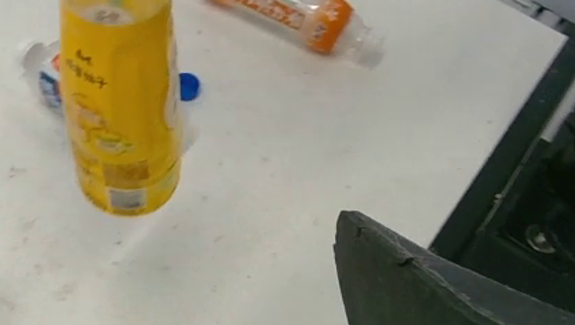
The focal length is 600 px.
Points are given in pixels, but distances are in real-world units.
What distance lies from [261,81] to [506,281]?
313 millimetres

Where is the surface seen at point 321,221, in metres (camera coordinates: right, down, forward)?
(0.030, 0.057, 0.594)

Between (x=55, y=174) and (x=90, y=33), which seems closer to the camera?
(x=90, y=33)

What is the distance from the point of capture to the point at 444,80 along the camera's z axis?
2.384 feet

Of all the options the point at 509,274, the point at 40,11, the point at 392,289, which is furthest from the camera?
the point at 40,11

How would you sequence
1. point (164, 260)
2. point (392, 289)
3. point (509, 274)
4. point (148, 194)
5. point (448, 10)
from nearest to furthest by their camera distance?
point (392, 289), point (148, 194), point (164, 260), point (509, 274), point (448, 10)

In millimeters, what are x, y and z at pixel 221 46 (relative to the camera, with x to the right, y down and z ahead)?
(-78, -135, 687)

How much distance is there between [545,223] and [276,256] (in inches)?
10.73

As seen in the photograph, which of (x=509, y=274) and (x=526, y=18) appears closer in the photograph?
(x=509, y=274)

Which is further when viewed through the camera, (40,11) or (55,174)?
(40,11)

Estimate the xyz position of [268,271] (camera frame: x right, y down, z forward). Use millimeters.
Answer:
(-20, 100, 553)

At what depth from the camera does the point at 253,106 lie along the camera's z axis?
25.53 inches

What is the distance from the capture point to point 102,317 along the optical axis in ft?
1.63

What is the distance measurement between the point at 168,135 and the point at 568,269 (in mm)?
457

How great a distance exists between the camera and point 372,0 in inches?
30.63

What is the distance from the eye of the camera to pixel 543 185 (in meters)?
0.66

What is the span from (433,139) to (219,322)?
1.020ft

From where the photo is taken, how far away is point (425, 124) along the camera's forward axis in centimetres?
68.5

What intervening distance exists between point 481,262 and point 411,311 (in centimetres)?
52.5

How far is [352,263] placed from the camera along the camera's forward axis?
0.14 metres

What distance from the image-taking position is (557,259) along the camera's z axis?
0.62m

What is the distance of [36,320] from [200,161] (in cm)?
21.9

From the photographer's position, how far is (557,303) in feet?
1.96
